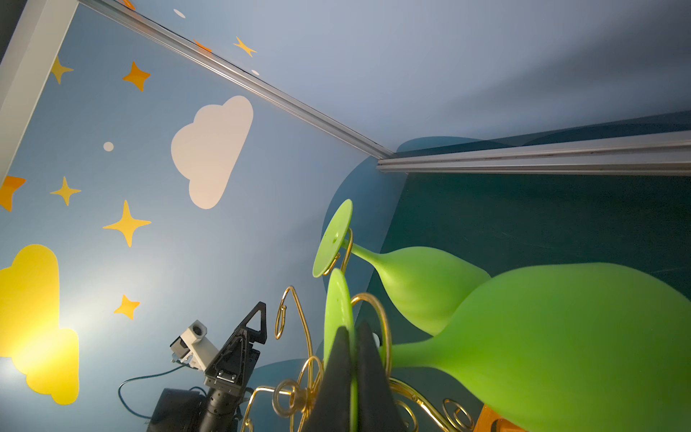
The photo places the spot at column 494, row 283 at a depth of 127 mm.
Measured from the camera, the spot at column 332, row 126 is 732 mm away.
From the viewpoint of this photo, the spot at column 251, row 180 is 706 mm away.
From the viewpoint of this photo, the spot at column 278, row 226 is 741 mm away.
In this image, the depth of the spot at column 147, row 193 is roughly 634 mm.
Straight-line distance, the spot at column 242, row 129 to the spot at column 147, row 193: 288 mm.
Out of the spot at column 242, row 129 and the spot at column 457, row 361, the one further from the camera is the spot at column 242, row 129.
